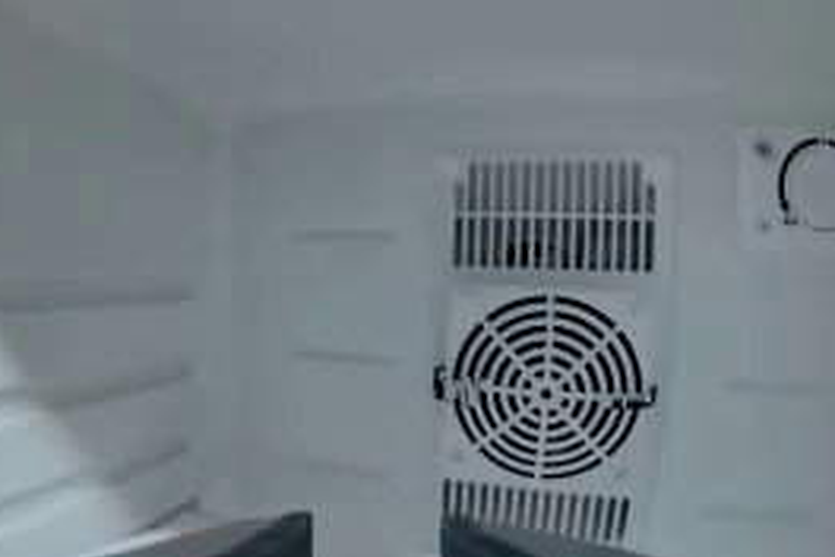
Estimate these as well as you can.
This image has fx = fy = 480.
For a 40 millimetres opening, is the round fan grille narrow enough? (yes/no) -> no
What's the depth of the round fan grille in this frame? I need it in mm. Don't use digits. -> one hundred ninety-three millimetres
